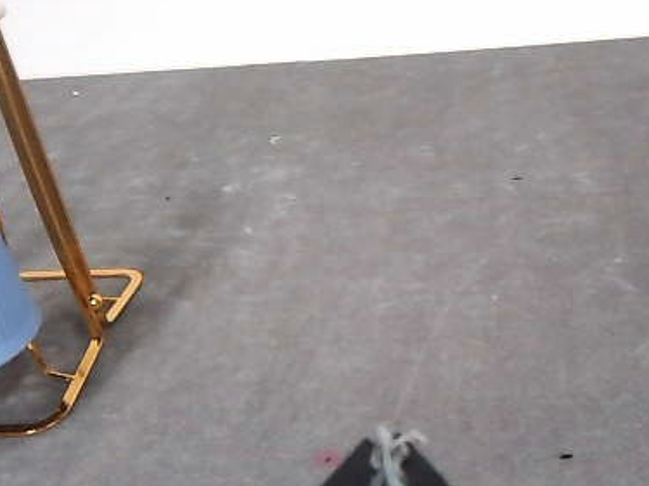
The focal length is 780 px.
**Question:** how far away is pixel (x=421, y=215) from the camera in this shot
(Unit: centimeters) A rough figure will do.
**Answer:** 45 centimeters

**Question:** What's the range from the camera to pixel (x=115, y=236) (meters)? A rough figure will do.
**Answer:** 0.47 meters

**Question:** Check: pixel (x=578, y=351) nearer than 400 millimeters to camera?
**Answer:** yes

